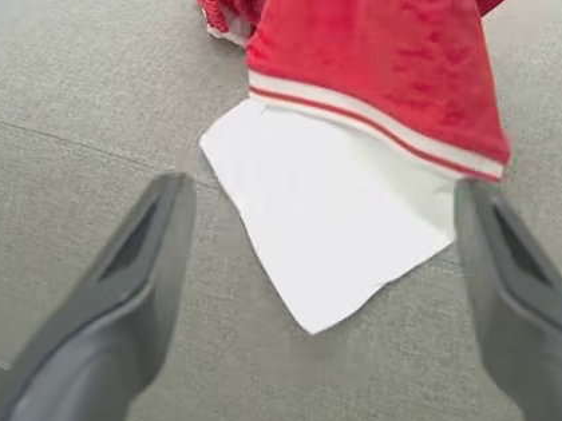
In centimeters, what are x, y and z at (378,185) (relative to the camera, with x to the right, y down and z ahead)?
(5.2, -1.4, 34.8)

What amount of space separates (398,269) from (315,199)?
0.189 ft

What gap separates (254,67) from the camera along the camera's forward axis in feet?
1.17

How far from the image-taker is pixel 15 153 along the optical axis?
0.42m

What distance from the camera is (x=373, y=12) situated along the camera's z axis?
0.30m

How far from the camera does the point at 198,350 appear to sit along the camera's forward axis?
39.5 cm

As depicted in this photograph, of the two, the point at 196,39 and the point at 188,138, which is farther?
the point at 196,39

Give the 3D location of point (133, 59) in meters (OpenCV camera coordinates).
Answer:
(-0.097, -0.101, 0.435)

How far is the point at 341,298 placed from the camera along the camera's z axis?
1.095 feet

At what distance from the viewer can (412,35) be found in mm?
293

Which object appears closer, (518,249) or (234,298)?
(518,249)

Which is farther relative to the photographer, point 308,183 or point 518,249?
point 308,183

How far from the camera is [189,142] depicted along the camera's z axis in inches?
15.13

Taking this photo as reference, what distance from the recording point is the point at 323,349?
13.87 inches

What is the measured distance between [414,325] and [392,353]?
0.75 inches

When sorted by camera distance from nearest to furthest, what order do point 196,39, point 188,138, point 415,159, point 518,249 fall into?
1. point 518,249
2. point 415,159
3. point 188,138
4. point 196,39

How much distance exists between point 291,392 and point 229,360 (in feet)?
0.13

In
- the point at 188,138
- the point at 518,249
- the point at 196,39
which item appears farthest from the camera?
the point at 196,39

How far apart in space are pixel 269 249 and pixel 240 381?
9.2 cm

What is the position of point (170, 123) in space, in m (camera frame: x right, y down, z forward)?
(-0.065, -0.053, 0.394)

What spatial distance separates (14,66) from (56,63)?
0.03 m

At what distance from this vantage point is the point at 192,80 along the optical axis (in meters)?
0.41

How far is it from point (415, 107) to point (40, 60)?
0.27 meters
